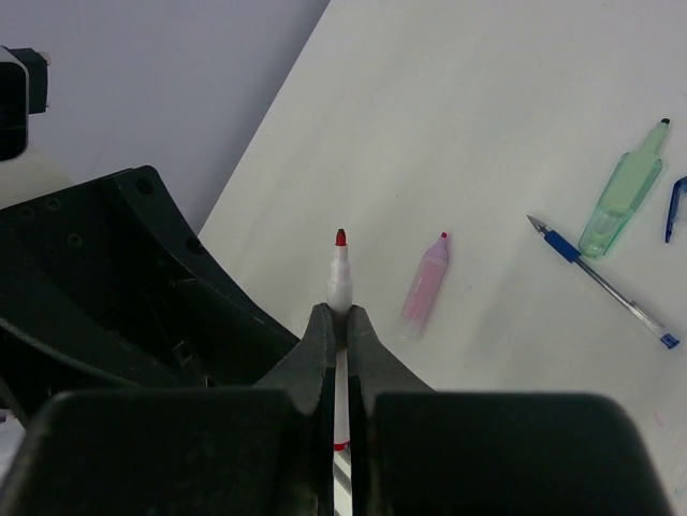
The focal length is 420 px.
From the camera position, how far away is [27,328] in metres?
0.124

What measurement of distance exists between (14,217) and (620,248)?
0.353m

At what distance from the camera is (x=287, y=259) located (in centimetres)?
51.0

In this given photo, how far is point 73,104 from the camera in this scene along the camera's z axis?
51.4 centimetres

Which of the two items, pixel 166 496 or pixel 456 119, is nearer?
pixel 166 496

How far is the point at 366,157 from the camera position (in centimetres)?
48.4

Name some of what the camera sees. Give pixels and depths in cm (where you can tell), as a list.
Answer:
- tapered translucent green cap (623, 194): 30.4 cm
- thin clear-barrelled blue pen (601, 283)
- stubby pale pink cap (426, 283): 37.8 cm

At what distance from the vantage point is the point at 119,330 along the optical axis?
0.558 ft

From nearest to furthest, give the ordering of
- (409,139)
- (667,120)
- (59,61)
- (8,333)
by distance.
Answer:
1. (8,333)
2. (667,120)
3. (409,139)
4. (59,61)

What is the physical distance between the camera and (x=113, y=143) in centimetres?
56.0

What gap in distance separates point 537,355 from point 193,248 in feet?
0.855

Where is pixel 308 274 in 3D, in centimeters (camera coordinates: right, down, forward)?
(-4.5, 1.4, 48.1)

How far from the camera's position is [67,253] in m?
0.158

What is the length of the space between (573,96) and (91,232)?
1.240 feet

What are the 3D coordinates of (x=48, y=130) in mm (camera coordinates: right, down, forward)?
(-366, -161, 509)

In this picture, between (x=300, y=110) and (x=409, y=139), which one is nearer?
(x=409, y=139)

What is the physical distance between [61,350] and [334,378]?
9.3cm

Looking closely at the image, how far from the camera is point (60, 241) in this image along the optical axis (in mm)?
156
